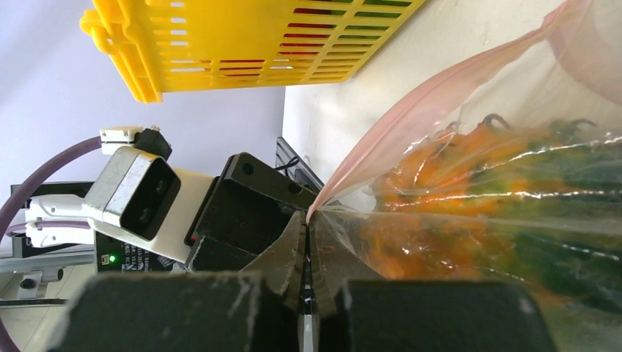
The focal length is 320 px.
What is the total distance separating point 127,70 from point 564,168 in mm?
309

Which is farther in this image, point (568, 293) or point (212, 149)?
point (212, 149)

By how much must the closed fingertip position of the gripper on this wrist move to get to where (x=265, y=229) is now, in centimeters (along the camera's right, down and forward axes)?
(-2.9, 1.6, 5.8)

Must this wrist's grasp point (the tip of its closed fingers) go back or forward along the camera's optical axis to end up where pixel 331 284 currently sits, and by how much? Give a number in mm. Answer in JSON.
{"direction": "back", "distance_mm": 81}

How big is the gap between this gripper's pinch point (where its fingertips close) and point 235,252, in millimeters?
64

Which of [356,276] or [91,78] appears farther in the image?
[91,78]

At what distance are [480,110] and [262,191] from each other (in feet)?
0.48

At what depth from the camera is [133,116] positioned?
680 millimetres

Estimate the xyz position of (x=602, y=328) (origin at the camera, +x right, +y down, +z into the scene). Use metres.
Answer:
(0.123, 0.063, 0.133)

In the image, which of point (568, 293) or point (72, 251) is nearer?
point (568, 293)

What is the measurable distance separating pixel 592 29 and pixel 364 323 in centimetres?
19.0

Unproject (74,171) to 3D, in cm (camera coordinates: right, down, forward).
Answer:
(-52.5, -1.5, 69.4)

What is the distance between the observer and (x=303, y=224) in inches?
4.79

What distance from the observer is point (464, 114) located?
0.20 m

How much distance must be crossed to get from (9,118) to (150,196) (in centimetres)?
68.2

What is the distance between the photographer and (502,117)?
18.6cm

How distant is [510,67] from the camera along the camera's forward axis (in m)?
0.18

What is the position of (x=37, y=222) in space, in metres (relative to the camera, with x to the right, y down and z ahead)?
(-0.310, 0.049, 0.354)

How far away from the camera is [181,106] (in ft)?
2.30

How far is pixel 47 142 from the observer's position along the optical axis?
0.65 metres

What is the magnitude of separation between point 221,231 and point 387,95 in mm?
212

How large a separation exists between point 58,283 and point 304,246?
91.6cm

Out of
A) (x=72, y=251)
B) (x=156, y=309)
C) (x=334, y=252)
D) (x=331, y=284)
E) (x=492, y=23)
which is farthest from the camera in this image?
(x=72, y=251)

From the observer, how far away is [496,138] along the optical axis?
0.602 ft

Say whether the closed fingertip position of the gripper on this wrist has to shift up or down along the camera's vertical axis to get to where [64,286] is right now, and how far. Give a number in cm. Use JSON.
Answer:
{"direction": "down", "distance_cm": 24.1}

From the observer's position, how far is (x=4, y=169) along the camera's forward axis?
0.65 meters

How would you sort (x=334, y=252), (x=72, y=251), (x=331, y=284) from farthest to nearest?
(x=72, y=251)
(x=334, y=252)
(x=331, y=284)
